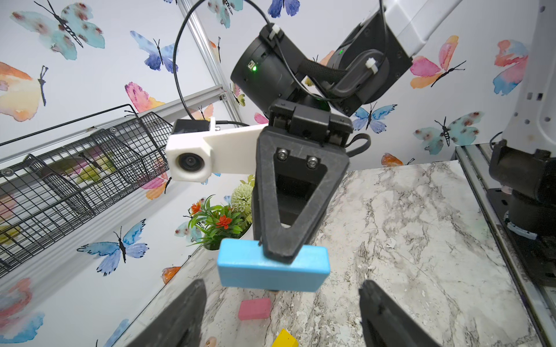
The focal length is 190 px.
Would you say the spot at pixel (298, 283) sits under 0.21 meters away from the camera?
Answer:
Yes.
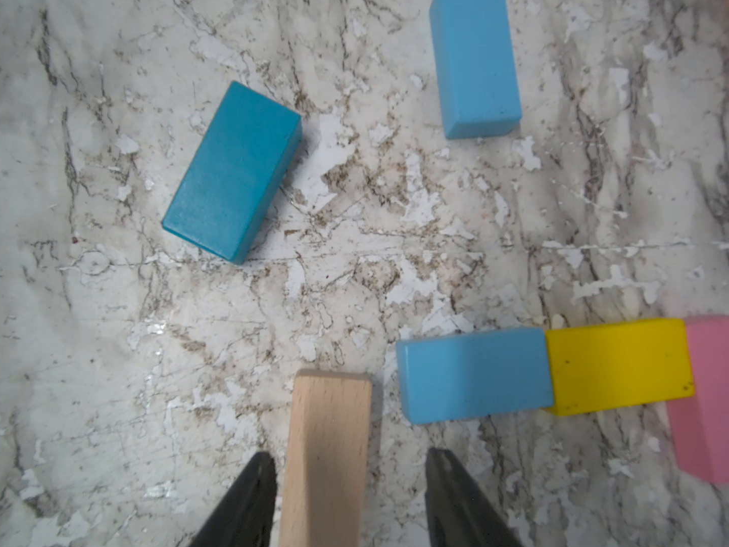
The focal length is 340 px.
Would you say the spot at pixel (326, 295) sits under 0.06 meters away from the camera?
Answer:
No.
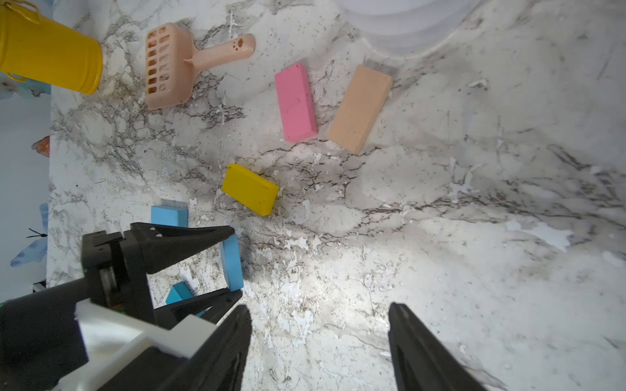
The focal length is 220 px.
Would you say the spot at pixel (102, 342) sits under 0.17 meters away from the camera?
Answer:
Yes.
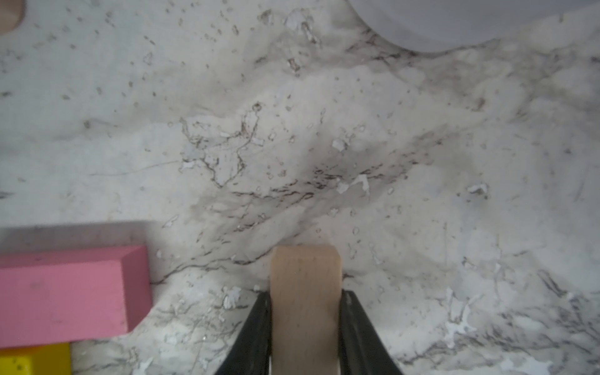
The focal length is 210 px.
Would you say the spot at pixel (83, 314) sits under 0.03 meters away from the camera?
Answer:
No.
